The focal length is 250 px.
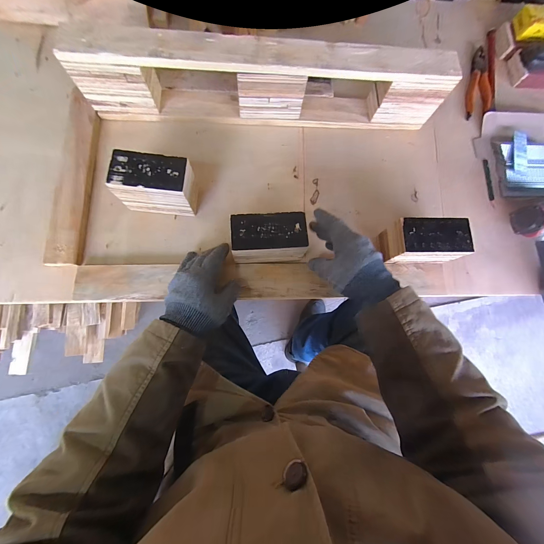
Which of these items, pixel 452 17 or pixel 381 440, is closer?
pixel 381 440

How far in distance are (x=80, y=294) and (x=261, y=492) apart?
40.0 cm

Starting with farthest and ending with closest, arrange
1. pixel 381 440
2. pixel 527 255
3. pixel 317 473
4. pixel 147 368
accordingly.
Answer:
pixel 527 255, pixel 381 440, pixel 147 368, pixel 317 473

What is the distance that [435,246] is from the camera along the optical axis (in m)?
0.406

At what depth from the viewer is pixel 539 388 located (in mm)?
1028

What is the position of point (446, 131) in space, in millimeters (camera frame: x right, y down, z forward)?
(379, -305, 543)

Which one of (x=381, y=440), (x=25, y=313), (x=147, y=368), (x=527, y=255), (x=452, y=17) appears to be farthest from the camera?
(x=25, y=313)

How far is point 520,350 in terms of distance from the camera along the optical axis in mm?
1048

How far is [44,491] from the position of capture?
0.234 m

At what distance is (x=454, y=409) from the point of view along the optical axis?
268mm

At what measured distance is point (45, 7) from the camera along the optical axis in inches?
19.50

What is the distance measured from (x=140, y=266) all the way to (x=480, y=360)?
4.277ft

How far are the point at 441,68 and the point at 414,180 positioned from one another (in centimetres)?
18.4

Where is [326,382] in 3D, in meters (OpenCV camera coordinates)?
(0.091, 0.185, 0.421)

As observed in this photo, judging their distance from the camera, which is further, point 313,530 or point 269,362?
point 269,362

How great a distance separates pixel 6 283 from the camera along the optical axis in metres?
0.422

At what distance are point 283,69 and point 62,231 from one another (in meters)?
0.458

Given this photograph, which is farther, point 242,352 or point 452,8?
point 452,8

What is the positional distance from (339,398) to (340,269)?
22.1 cm

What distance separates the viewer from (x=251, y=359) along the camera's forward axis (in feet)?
1.749

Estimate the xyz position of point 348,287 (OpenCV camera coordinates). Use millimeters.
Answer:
(103, 21, 337)

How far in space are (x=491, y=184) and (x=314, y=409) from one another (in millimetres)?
577

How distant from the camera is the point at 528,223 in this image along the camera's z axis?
1.561 feet
